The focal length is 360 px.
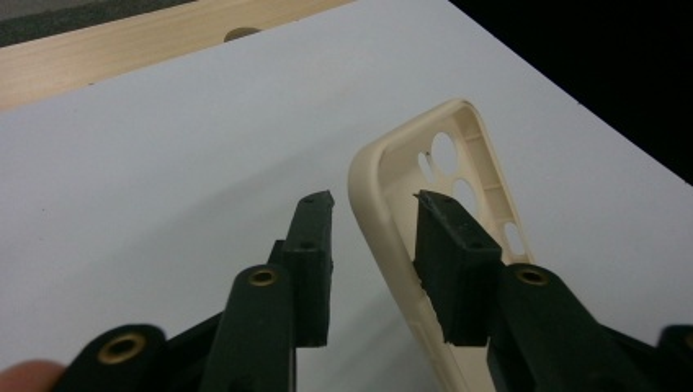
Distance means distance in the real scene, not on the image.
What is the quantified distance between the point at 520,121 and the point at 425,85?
0.099m

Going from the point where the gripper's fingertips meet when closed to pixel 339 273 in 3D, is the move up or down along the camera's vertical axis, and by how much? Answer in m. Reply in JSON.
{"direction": "down", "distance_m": 0.044}

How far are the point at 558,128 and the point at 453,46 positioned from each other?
0.140 meters

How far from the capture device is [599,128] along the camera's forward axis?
0.362m

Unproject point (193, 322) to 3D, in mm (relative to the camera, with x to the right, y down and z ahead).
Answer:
(-89, 74, 206)

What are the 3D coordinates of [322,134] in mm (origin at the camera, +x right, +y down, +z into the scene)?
(-19, -51, 296)

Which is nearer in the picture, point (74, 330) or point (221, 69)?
point (74, 330)

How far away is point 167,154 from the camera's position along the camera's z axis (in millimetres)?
259

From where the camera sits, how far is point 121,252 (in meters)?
0.219

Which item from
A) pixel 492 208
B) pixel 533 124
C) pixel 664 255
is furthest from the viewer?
pixel 533 124

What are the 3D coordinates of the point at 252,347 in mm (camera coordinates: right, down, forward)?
(-14, 23, 53)

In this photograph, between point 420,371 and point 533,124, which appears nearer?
point 420,371

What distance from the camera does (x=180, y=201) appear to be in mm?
243

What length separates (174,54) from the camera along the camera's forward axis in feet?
1.111

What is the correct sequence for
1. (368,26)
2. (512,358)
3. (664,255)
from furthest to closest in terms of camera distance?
(368,26)
(664,255)
(512,358)

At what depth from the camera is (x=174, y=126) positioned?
0.273 meters

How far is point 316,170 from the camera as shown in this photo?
0.276 metres

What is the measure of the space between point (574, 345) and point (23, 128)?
33.5 cm

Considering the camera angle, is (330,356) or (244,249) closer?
(330,356)

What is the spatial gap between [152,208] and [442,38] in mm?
338

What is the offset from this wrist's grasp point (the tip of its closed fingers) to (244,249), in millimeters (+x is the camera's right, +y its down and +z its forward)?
(-77, 28, 121)

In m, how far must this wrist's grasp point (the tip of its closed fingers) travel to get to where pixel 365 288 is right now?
0.134

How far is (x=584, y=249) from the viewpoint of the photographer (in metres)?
0.281

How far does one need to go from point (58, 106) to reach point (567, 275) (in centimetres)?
40.3

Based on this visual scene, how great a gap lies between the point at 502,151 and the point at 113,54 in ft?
1.210

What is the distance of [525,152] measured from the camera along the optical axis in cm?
32.6

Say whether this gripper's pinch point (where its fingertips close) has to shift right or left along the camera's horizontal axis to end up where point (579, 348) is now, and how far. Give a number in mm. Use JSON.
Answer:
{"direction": "right", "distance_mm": 25}
